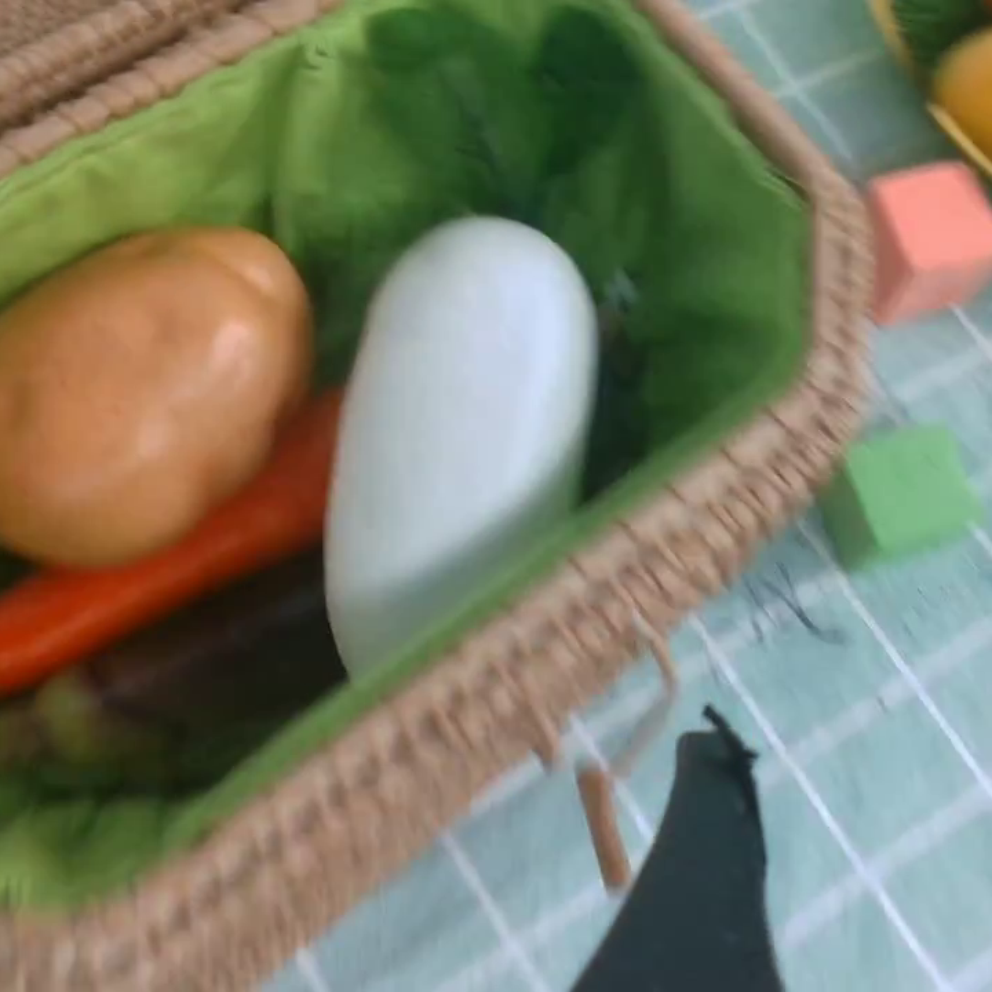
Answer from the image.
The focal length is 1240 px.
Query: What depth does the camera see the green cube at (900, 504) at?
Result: 0.365 m
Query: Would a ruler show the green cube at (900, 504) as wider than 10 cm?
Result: no
